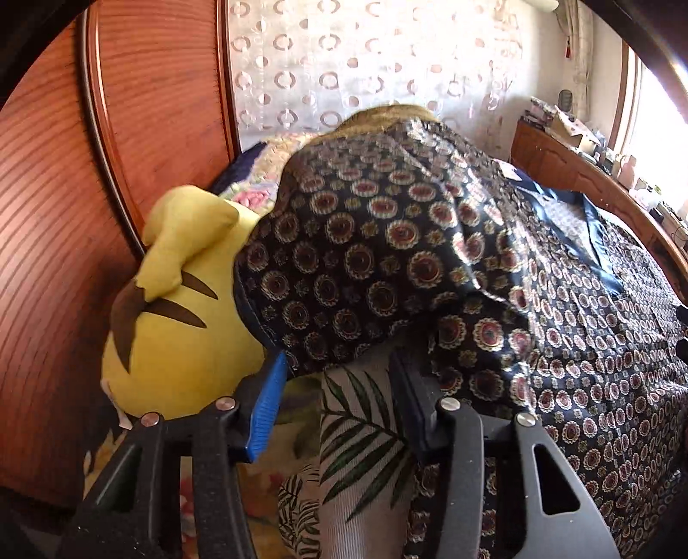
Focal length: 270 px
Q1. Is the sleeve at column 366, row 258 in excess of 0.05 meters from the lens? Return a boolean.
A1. true

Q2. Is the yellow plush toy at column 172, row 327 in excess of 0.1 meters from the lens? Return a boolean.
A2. true

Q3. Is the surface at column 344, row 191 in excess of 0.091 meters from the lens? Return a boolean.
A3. true

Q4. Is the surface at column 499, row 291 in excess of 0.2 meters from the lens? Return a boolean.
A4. false

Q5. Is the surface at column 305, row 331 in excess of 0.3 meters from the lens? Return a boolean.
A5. false

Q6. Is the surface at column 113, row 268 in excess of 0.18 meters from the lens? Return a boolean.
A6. true

